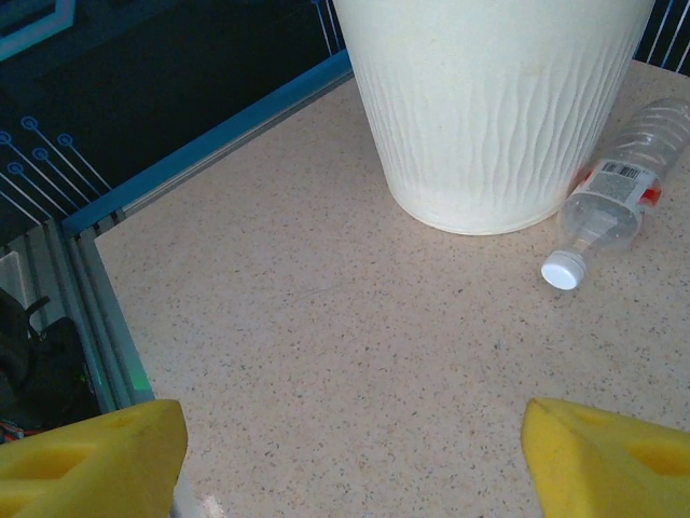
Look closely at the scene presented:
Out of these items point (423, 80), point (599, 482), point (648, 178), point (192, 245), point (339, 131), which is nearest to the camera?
point (599, 482)

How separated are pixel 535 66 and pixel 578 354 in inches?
8.95

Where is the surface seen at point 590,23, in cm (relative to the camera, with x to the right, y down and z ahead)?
(15.1, -14.9, 25.9)

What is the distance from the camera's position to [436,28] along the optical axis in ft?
0.894

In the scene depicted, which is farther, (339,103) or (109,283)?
(339,103)

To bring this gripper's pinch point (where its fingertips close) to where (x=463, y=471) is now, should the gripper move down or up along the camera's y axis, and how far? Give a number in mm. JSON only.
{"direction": "down", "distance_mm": 122}

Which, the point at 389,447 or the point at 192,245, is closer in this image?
the point at 389,447

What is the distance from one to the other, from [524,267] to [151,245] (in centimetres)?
44.4

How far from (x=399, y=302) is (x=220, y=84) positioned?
0.470 meters

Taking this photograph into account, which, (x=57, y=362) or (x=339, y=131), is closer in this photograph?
(x=57, y=362)

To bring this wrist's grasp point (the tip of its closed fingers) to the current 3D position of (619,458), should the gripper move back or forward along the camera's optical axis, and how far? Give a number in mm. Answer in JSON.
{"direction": "back", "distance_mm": 29}

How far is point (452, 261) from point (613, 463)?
37.0 cm

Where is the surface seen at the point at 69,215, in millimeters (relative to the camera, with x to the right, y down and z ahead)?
(-425, -74, 641)

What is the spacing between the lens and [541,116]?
315 mm

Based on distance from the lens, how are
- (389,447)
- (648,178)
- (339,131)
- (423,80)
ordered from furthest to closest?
(339,131) → (648,178) → (389,447) → (423,80)

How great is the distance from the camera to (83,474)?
0.061 m

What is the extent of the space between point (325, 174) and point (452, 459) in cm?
36.3

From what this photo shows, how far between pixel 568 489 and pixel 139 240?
1.884 feet

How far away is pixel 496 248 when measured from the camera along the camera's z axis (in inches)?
16.66

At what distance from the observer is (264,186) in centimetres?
55.7

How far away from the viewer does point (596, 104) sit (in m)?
0.324

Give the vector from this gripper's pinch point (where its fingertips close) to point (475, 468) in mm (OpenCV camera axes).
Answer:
(96, 120, 222)

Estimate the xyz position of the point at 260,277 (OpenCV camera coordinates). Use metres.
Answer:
(-0.096, 0.016, 0.469)

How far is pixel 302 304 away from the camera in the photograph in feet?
1.429

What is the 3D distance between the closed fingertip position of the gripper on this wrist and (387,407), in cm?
27.9

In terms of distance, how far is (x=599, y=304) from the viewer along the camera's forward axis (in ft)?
1.203

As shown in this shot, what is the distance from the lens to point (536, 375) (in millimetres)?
345
